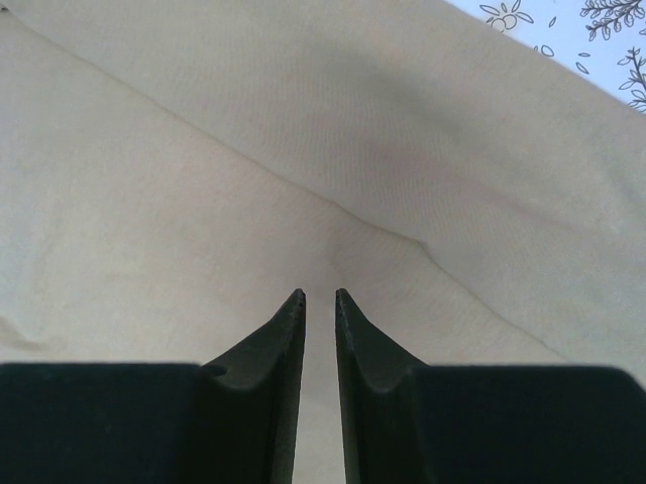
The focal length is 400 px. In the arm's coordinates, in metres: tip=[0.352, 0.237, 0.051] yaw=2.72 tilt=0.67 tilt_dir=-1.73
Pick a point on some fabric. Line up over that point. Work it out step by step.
Fabric: pixel (209, 158)
Spot straight below the gripper: (336, 270)
Error right in the image ~ -0.059 m
Error up in the image ~ 0.050 m
Image right, in the arm's axes = (cos(yaw), sin(yaw)) = (cos(2.72), sin(2.72)) = (-0.912, 0.409)
Image up, in the arm's axes = (-sin(yaw), cos(yaw)) = (-0.409, -0.912)
Move = error right * image right + error up * image up = -0.059 * (-0.912, 0.409) + 0.050 * (-0.409, -0.912) = (0.033, -0.070) m
Goal = tip + move = (0.352, 0.237) + (0.033, -0.070) = (0.385, 0.167) m
Length of the move = sqrt(0.033**2 + (-0.070)**2) = 0.077 m
Lined up already (within 0.02 m)? 0.077 >= 0.02, so no
